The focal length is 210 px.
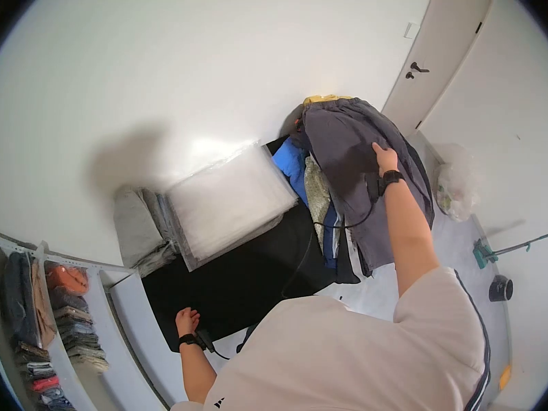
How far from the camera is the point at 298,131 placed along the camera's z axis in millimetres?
811

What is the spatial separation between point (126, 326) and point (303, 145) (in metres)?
1.612

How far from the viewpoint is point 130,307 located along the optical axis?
1.055m

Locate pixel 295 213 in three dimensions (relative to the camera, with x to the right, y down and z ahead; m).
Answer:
(0.077, 0.028, 0.766)

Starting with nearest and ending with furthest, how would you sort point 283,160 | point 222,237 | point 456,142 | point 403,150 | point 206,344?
point 206,344
point 403,150
point 222,237
point 283,160
point 456,142

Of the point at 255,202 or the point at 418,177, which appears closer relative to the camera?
the point at 418,177

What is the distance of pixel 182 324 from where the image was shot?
1.610ft

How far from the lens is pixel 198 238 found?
0.706 metres

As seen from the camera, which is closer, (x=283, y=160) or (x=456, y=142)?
(x=283, y=160)

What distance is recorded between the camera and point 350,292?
1.335 metres

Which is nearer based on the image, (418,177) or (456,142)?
(418,177)

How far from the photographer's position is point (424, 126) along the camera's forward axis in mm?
1651

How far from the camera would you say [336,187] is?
633 millimetres

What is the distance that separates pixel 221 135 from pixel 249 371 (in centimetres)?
76.4

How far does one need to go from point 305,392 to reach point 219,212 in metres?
0.657

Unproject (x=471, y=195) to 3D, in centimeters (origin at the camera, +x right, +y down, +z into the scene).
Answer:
(166.6, -10.6, 118.9)

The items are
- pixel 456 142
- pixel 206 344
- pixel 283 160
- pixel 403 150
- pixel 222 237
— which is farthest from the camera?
pixel 456 142

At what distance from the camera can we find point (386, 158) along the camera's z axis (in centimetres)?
49.0

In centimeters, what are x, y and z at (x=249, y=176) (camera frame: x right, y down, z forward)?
(-9.4, -11.1, 79.5)

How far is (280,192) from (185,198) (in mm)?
367

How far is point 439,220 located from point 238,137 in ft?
6.223

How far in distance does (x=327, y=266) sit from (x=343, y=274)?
0.066 metres

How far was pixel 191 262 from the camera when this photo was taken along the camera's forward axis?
26.96 inches
